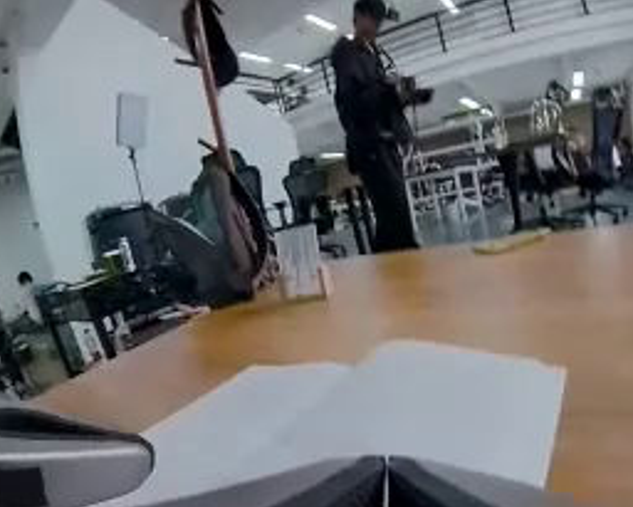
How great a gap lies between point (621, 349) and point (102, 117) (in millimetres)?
3877

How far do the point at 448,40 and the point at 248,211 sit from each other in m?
5.94

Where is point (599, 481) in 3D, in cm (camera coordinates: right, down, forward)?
(14.9, 12.4, 14.4)

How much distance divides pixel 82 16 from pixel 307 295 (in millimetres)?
3962

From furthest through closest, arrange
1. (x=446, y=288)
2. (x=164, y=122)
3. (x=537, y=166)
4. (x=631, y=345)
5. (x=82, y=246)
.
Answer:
(x=164, y=122) > (x=82, y=246) > (x=537, y=166) > (x=446, y=288) > (x=631, y=345)

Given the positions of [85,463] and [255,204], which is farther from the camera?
[255,204]

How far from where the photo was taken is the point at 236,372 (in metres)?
0.44

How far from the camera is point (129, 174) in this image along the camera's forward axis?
332.5 cm

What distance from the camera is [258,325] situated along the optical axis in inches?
24.79

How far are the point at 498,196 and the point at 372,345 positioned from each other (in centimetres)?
570.3

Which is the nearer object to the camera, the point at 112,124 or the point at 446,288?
the point at 446,288

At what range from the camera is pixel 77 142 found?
9.605ft

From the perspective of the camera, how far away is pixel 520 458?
17.9 centimetres

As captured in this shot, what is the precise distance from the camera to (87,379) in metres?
0.56

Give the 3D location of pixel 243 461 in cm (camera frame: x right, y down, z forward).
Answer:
(-5.9, 15.4, 25.8)

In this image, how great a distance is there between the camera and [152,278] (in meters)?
1.68

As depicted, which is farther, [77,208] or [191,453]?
[77,208]

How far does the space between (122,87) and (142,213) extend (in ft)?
4.64

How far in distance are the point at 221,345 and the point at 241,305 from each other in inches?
9.36

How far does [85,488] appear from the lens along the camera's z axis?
0.14 m

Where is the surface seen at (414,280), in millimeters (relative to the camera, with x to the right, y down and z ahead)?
(176, 49, 656)

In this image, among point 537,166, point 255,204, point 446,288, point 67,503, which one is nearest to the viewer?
point 67,503

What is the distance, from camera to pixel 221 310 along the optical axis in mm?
816
